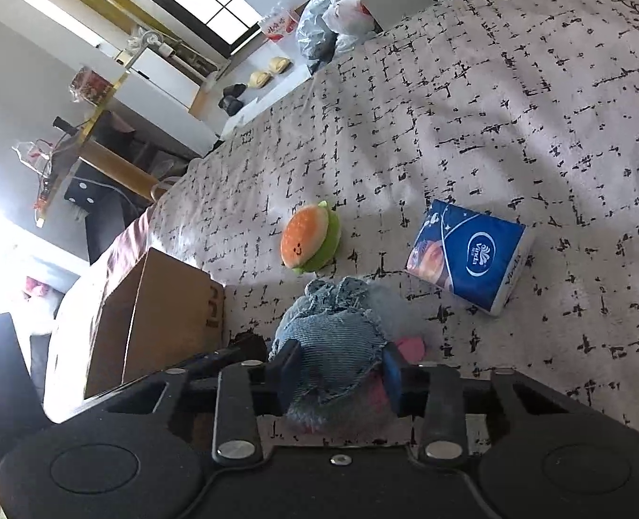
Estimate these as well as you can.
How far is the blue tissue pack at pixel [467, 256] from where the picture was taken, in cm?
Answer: 18.1
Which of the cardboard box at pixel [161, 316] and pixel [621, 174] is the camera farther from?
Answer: cardboard box at pixel [161, 316]
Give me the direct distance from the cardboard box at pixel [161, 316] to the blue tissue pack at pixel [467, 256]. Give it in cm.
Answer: 24.5
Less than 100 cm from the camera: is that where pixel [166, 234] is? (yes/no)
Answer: yes
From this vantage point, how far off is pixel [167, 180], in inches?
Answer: 41.9
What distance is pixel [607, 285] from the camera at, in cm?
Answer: 13.7
